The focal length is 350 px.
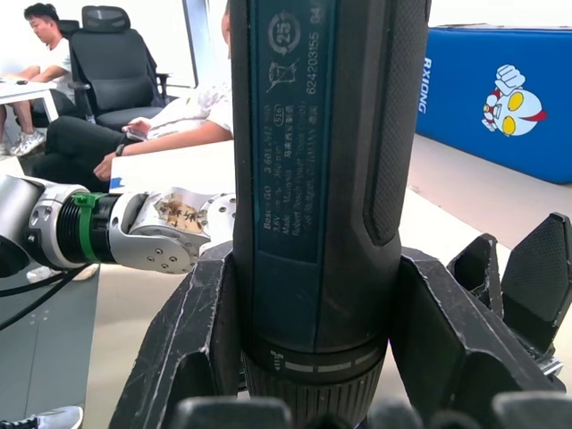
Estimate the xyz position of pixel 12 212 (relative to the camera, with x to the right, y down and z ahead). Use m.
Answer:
(-0.197, 0.000, 0.244)

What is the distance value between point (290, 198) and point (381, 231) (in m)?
0.018

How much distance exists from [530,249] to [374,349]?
0.381 ft

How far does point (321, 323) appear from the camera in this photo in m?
0.070

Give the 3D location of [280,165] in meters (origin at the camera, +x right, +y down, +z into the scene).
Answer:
(-0.001, -0.008, 0.062)

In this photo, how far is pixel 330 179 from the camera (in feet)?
0.197

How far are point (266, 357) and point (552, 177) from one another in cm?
56.3

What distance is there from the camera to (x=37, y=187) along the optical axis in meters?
0.260

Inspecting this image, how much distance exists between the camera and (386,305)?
3.01 inches

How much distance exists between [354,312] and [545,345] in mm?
145

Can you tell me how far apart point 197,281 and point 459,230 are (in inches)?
15.15

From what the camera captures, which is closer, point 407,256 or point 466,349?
point 466,349

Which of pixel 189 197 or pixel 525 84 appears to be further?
pixel 525 84

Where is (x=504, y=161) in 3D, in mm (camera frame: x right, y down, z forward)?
(340, -80, 543)

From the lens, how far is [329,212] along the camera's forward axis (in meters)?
0.062

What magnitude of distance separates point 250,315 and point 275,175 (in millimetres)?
32

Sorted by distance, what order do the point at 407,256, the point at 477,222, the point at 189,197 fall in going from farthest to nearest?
1. the point at 477,222
2. the point at 189,197
3. the point at 407,256

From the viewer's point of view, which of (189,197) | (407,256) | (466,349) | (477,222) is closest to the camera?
(466,349)

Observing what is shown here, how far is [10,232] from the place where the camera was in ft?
0.791

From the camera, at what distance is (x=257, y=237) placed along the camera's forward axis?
0.068 meters

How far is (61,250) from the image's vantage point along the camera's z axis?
243mm

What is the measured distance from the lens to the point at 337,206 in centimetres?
6.1
